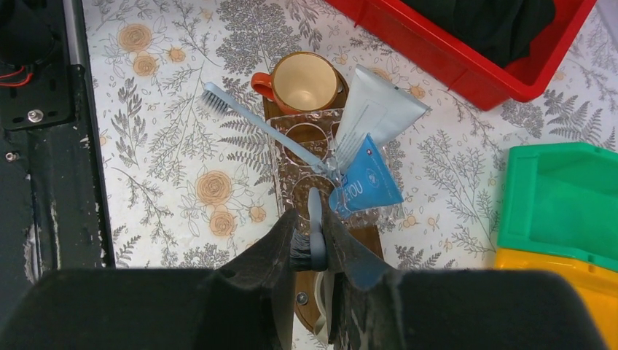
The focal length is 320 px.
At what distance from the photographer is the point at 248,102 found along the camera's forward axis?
37.8cm

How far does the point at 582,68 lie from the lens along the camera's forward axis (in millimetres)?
436

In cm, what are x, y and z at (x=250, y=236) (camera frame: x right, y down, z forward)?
(-6.7, 6.3, 34.4)

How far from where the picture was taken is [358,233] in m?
0.326

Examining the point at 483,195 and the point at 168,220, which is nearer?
the point at 168,220

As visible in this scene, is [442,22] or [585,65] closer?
[442,22]

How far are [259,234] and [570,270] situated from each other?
0.307 meters

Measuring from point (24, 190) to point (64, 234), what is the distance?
0.064 metres

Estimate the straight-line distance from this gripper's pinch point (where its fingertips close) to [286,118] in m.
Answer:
0.140

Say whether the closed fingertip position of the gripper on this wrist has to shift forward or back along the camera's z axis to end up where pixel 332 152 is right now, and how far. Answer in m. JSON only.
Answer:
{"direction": "forward", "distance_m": 0.114}

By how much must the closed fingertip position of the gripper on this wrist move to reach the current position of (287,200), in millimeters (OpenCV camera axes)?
(-18, -1, 99)

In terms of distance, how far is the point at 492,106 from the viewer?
38.0cm

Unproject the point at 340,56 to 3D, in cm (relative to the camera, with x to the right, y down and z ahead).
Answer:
(3.7, -15.6, 40.3)

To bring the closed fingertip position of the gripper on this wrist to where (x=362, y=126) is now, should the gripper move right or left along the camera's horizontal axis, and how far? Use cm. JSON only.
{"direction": "right", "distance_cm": 3.6}

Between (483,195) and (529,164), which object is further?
(483,195)

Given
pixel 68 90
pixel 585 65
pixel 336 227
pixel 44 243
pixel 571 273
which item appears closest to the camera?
pixel 336 227

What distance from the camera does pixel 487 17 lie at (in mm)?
357

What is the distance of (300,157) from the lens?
0.256 metres

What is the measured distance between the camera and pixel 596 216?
38.5 cm

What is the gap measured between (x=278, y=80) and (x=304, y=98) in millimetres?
31

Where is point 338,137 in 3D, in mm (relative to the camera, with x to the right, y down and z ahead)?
(21, -32, 247)

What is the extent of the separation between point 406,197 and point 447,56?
0.167m

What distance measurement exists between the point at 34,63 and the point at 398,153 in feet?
1.399

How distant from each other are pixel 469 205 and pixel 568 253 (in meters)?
0.105

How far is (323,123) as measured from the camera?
0.270m

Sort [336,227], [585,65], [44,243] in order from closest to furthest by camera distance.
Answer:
[336,227] < [44,243] < [585,65]

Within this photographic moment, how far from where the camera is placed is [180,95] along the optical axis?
14.63 inches
